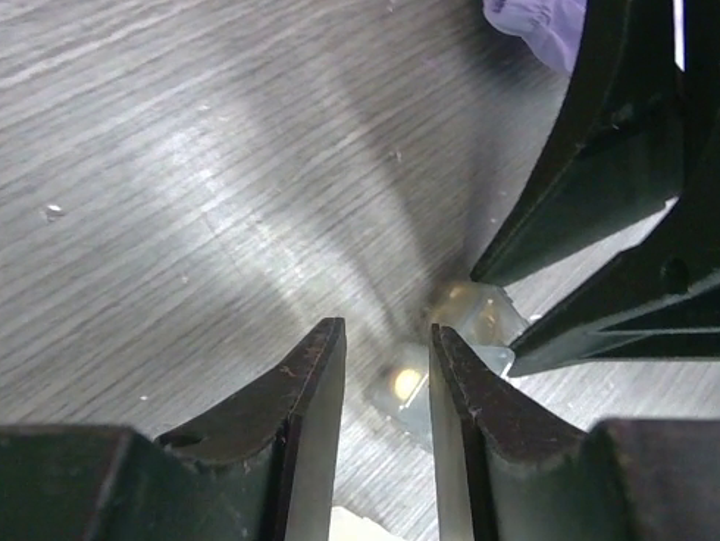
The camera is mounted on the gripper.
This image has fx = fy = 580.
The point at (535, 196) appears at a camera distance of 17 centimeters.
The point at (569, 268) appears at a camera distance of 25 centimeters.
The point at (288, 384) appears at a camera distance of 10 centimeters.
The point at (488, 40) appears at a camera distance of 21 centimeters.
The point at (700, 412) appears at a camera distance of 34 centimeters.
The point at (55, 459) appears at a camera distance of 3 centimeters.
